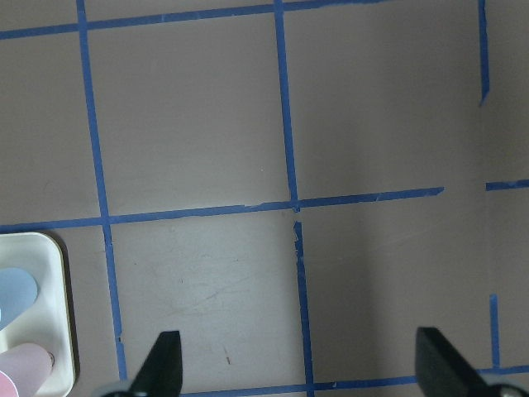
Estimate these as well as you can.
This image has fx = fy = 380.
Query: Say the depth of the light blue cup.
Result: 45.6 cm.
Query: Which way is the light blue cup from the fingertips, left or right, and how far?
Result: 31.2 cm to the left.
